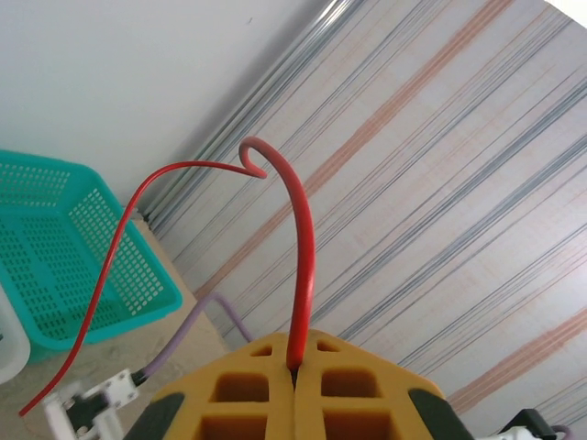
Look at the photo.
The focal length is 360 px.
Need depth of the spot at pixel (555, 200) from the camera. Roughly 64.3 centimeters.
Estimate the camera's range to the spot at pixel (440, 131). Roughly 71.9 centimeters.
Note to self: check how much farther the spot at pixel (221, 127) is from the camera than the spot at pixel (193, 395). Roughly 82.8 centimeters.
Can you tell how far the spot at pixel (402, 328) is from the camera? Roughly 73.2 centimeters.
distance camera the spot at pixel (237, 341) Roughly 87.5 centimeters.
Checking: how far is the spot at pixel (440, 131) from the spot at pixel (237, 341)? Roughly 66.4 centimeters.
